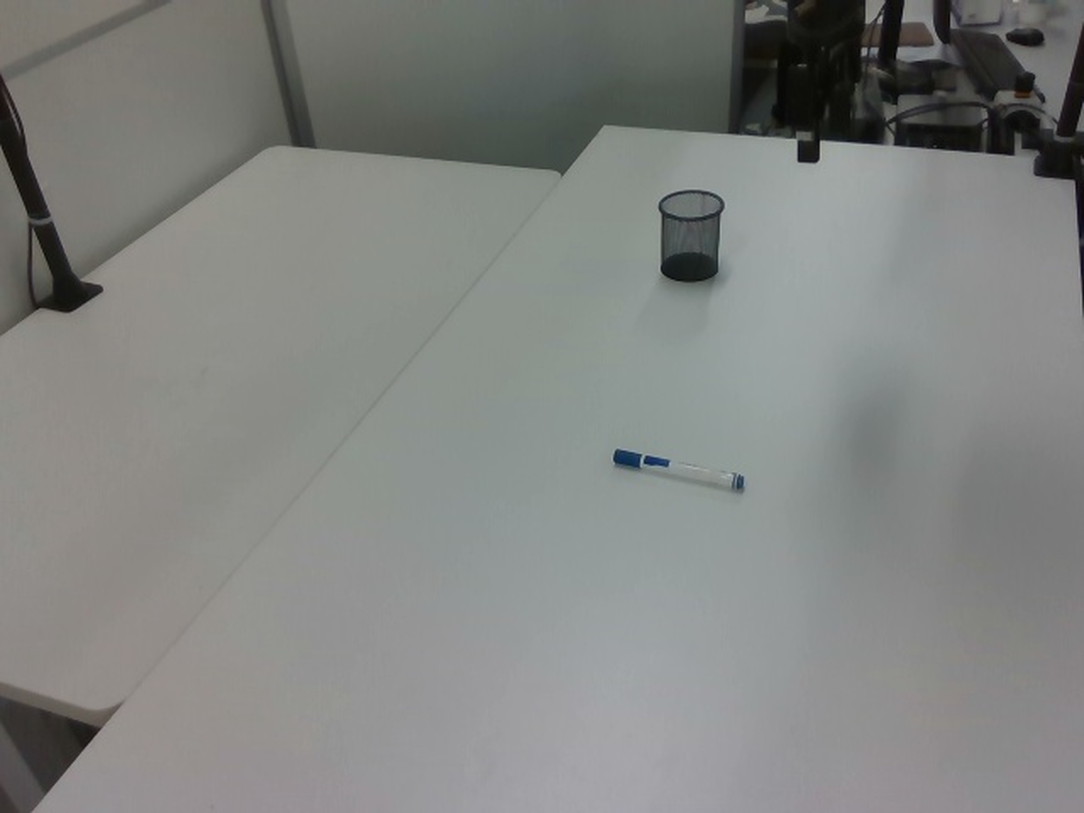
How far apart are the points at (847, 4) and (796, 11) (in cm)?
4.8
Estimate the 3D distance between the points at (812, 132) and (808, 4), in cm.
12.1
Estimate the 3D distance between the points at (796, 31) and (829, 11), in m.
0.038
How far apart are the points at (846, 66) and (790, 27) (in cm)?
7.5
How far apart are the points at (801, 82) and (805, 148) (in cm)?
7.2
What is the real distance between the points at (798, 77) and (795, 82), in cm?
0.6
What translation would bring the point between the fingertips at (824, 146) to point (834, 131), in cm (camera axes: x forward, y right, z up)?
3.0, 1.9, 2.4
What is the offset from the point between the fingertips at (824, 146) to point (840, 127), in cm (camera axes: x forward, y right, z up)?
2.4, 2.5, 2.6
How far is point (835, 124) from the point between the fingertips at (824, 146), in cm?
4.4
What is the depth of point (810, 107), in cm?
100.4
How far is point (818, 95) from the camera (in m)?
1.045
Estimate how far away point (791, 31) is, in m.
1.019
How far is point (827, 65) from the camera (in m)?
1.021
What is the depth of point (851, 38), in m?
1.001
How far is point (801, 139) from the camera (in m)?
1.044
